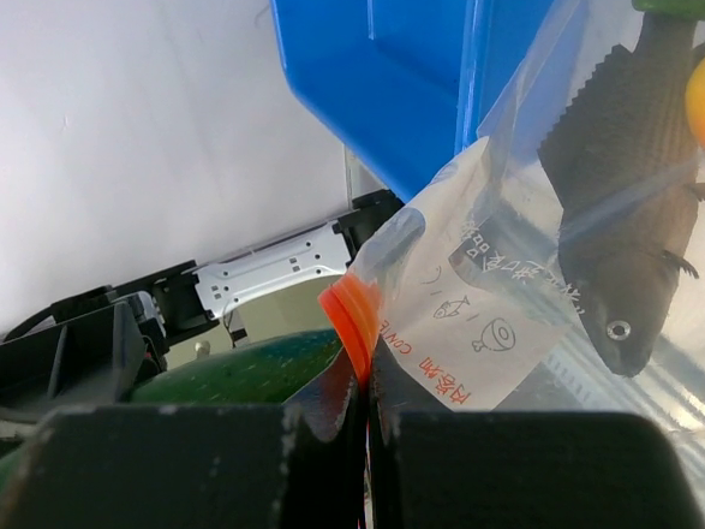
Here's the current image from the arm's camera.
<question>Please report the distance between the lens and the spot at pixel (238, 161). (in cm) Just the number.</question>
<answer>78.5</answer>
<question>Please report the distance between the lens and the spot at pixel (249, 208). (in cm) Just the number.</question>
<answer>85.6</answer>
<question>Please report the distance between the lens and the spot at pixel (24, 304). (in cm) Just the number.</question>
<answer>77.7</answer>
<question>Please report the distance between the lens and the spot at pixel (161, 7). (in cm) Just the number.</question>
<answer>59.8</answer>
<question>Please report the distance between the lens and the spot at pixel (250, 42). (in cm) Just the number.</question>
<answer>67.1</answer>
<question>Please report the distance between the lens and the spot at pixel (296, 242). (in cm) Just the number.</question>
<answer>56.5</answer>
